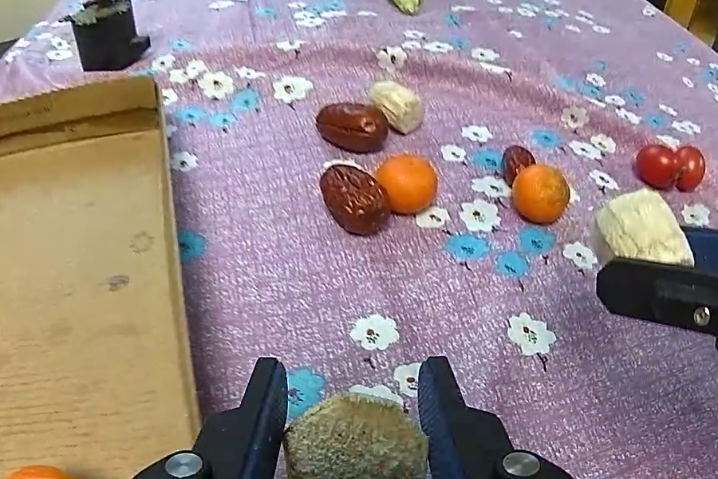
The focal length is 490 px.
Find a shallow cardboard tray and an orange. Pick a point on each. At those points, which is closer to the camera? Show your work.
Shallow cardboard tray: at (0, 317), depth ≈ 19.3 cm
Orange: at (408, 176), depth ≈ 25.3 cm
Depths: 19.3 < 25.3
Answer: shallow cardboard tray
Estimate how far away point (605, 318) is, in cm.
21.9
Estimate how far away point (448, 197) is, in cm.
27.5
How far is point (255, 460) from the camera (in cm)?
8.5
